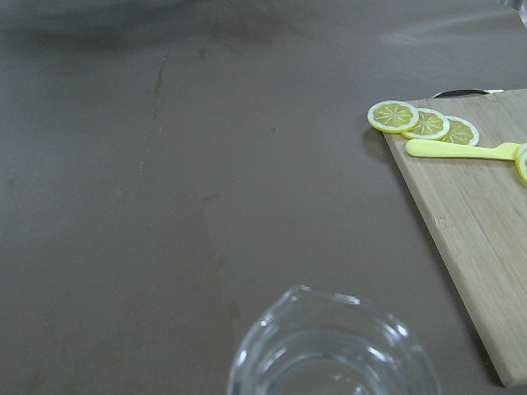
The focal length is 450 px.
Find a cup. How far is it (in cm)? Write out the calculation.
Position in the image: (324, 334)
Edge pixels: (243, 340), (415, 340)
Size in the image = 415 - 243 = 172 px
Actual size: about 13.9 cm
Distance from the camera = focal length * actual size / size in the image = 450 * 13.9 / 172 = 36.4 cm
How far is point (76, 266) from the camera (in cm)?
41.0
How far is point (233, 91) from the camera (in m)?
0.60
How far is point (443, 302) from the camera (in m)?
0.39
